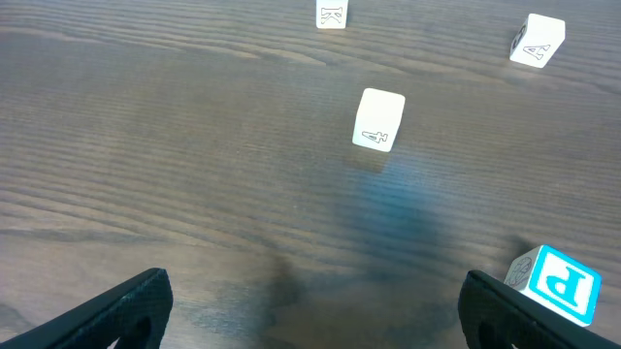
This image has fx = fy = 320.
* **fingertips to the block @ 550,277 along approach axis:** 1.9 inches.
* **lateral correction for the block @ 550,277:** Right.
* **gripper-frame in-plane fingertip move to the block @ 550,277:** 4.7 inches to the right, 1.7 inches down.
